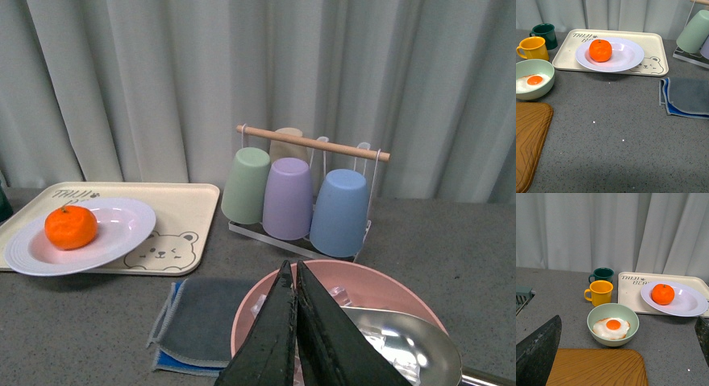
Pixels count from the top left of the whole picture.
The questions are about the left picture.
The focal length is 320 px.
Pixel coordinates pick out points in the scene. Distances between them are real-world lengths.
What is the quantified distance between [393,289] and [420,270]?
19.1 cm

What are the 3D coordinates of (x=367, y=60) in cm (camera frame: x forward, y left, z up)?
(57.0, -19.6, 24.4)

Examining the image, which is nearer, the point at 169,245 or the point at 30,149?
the point at 169,245

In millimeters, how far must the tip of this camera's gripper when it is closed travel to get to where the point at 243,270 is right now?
415

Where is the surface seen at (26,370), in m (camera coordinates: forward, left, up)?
(0.365, 0.266, -0.199)

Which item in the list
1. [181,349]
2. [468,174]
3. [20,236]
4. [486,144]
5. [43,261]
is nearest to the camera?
[181,349]

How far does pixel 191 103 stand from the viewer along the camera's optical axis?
24.49 inches

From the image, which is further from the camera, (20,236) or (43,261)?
(20,236)

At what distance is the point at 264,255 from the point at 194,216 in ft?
0.57

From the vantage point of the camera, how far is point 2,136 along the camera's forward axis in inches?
26.72

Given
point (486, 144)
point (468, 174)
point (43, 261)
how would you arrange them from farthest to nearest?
point (468, 174), point (486, 144), point (43, 261)

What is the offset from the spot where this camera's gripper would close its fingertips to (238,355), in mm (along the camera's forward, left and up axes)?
(-38, 12, -8)

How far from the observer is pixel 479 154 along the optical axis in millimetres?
635

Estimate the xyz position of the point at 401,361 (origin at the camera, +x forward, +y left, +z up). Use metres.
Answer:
(0.280, -0.126, -0.145)

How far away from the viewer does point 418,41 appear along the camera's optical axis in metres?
0.57

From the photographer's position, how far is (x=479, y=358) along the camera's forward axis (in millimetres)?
374

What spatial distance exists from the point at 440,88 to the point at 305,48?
257 millimetres

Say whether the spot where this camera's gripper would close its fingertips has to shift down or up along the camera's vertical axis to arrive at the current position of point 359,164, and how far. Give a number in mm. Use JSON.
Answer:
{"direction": "up", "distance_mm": 74}

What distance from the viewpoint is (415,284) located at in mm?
474

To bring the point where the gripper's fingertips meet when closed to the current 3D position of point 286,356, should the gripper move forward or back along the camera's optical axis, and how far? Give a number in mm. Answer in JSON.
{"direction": "back", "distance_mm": 38}

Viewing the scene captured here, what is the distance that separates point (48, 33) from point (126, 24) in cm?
13.6

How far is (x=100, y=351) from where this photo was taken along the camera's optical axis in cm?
38.3

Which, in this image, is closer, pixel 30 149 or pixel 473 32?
pixel 473 32

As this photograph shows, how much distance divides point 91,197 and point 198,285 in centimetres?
38.5

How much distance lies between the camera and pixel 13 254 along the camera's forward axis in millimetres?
469

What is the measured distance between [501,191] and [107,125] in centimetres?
83.6

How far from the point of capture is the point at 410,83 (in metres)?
0.61
